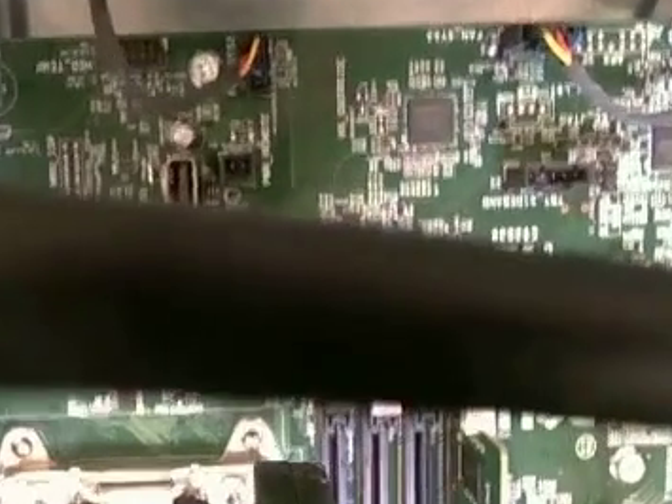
- What distance separates the point at (371, 499) from the camera in millimeters? Roughly is fine.
= 184
- Estimate how far from the lens the point at (409, 33) is. Give it in millimeters. Roughly is fine.
= 176
- Tell me the distance from the viewpoint to the point at (402, 110). Give it in millimeters. Roughly is fine.
= 177
